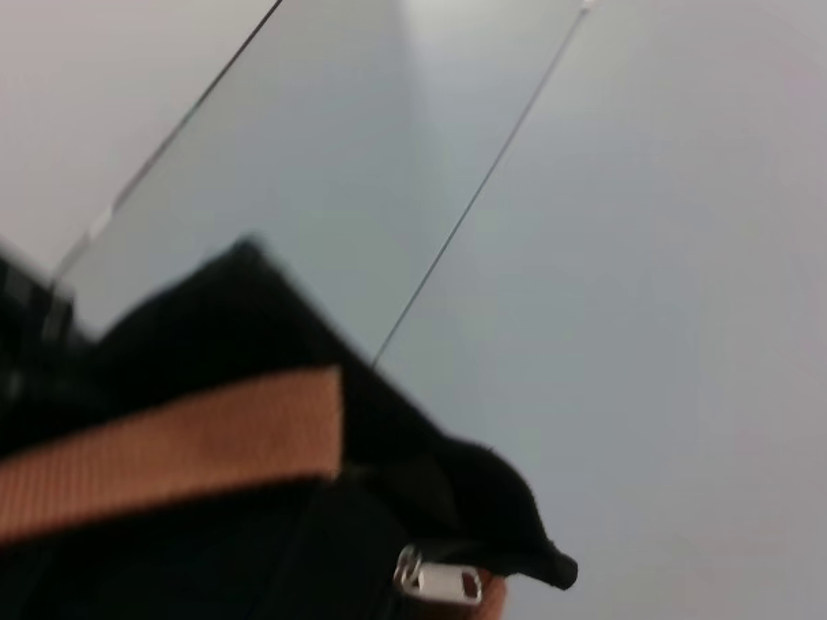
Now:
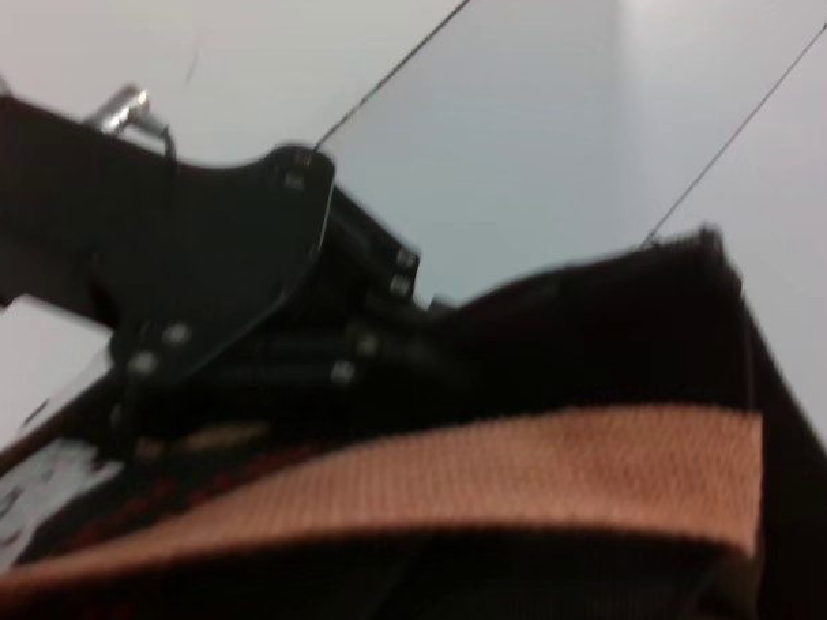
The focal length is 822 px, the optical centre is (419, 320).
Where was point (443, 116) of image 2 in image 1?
[257, 132]
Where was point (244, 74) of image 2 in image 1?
[46, 108]
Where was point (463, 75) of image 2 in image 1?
[273, 90]
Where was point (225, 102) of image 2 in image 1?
[29, 138]
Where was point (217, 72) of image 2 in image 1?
[16, 110]
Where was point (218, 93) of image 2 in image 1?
[20, 130]
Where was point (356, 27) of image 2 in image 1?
[158, 52]
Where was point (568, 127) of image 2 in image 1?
[375, 133]
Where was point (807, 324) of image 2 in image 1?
[590, 293]
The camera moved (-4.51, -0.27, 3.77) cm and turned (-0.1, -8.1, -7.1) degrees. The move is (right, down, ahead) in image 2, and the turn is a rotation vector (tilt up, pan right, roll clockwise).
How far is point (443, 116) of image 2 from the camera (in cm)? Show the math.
Same point in image 1: (257, 132)
Lens distortion: small
With the camera's turn undone = (257, 132) rotated by (0.1, 8.1, 7.1) degrees = (399, 122)
Shift in x = 399 − 443 = -44 px
Pixels from centre = 399 − 419 = -20 px
Depth = (focal length × move right − pixels from centre × move ahead) / shift = (822 × (-4.51) − (-20) × 3.77) / (-44) = (-3707.22 − (-75.4)) / (-44) = -3631.82 / (-44) = 82.5 cm
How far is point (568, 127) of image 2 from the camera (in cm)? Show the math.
Same point in image 1: (375, 133)
Lens distortion: small
With the camera's turn undone = (375, 133) rotated by (0.1, 8.1, 7.1) degrees = (515, 134)
Shift in x = 515 − 568 = -53 px
Pixels from centre = 515 − 419 = 96 px
Depth = (focal length × move right − pixels from centre × move ahead) / shift = (822 × (-4.51) − 96 × 3.77) / (-53) = (-3707.22 − 361.92) / (-53) = -4069.14 / (-53) = 76.8 cm
